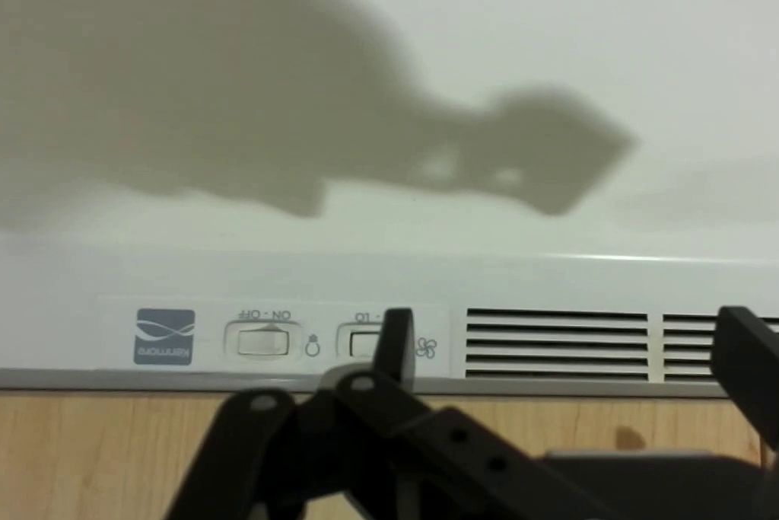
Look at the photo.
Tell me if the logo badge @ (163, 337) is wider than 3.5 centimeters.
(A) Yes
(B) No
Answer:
B
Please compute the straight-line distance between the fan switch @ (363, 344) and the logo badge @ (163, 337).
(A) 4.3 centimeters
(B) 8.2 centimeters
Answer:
B
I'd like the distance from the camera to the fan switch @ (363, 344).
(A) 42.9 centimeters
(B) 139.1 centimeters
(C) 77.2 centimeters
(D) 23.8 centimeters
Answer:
D
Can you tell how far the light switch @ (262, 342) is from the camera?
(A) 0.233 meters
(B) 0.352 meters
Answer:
A
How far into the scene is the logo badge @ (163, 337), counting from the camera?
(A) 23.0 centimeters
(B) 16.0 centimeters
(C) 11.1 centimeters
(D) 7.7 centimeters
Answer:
A
